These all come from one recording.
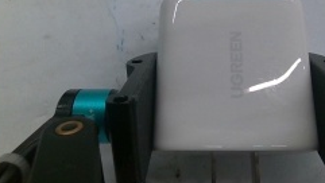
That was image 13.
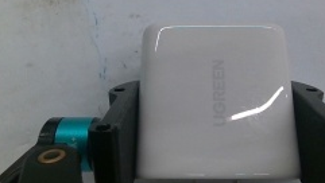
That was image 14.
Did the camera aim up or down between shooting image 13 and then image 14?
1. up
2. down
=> 1. up
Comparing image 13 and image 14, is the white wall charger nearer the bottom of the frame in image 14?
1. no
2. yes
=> 2. yes
